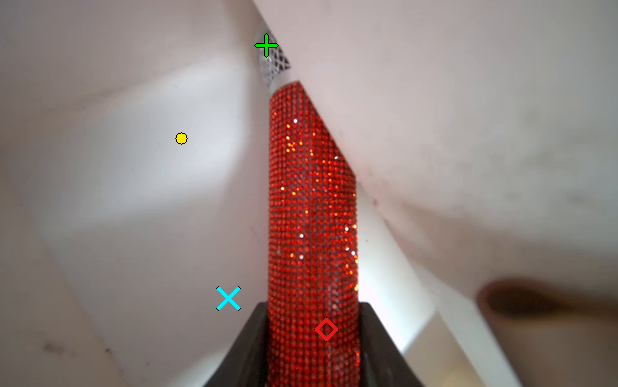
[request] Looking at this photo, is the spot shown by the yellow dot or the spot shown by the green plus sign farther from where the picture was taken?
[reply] the spot shown by the yellow dot
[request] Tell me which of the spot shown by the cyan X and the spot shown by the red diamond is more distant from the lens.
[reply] the spot shown by the cyan X
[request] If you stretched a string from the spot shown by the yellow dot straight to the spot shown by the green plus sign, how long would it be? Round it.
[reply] around 6 centimetres
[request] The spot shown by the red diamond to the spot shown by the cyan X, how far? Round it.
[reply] around 7 centimetres
